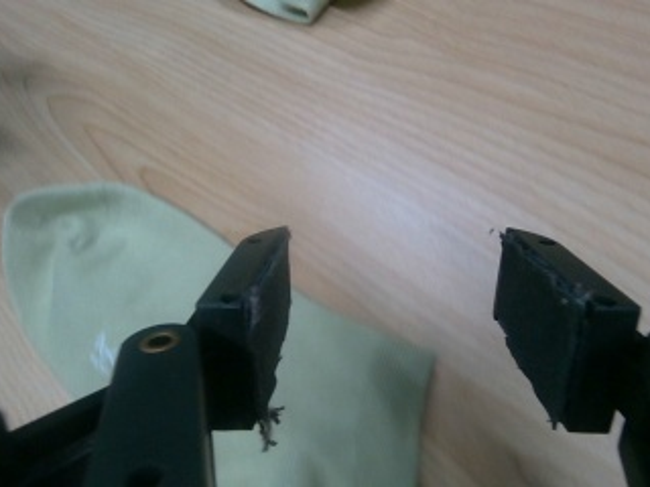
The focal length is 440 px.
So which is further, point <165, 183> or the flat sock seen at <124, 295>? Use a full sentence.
Between point <165, 183> and the flat sock seen at <124, 295>, the object deeper in the scene is point <165, 183>.
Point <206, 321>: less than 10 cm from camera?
Yes.
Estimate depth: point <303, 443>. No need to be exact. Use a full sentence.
From the viewpoint of this photo, point <303, 443> is 14 cm away.
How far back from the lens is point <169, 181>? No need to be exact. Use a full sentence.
Relative to the camera, point <169, 181> sits at a depth of 20 cm.
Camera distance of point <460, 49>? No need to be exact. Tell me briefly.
Point <460, 49> appears at a camera distance of 21 cm.
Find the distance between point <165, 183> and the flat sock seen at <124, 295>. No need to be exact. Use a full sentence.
The vector from point <165, 183> to the flat sock seen at <124, 295> has a length of 6 cm.
